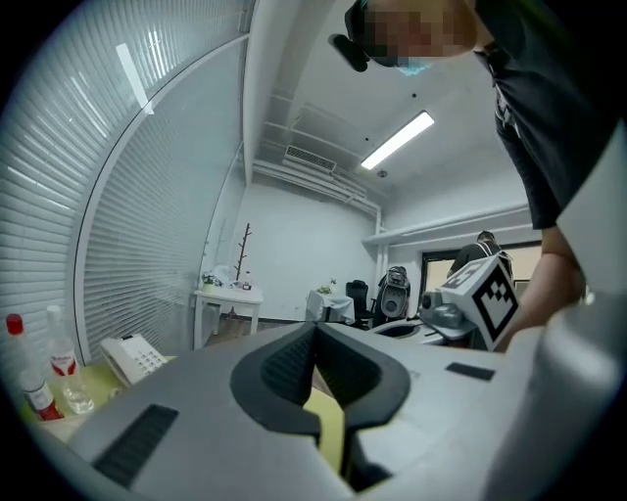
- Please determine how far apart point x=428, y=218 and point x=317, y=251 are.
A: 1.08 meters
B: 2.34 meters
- B: 2.34 meters
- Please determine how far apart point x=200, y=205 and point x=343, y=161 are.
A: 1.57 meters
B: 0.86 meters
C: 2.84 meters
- C: 2.84 meters
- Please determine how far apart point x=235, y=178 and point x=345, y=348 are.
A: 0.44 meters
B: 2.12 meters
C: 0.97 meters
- B: 2.12 meters
